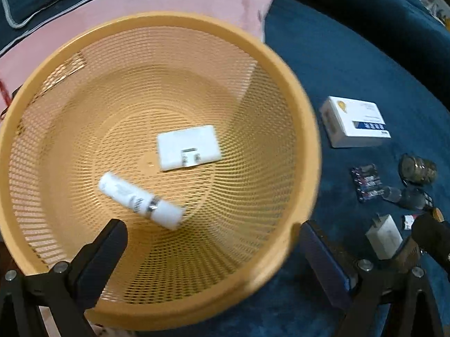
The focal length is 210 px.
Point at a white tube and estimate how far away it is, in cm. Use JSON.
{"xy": [144, 203], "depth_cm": 18.9}
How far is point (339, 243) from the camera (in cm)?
20.8
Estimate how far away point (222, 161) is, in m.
0.235
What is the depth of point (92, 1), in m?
0.388
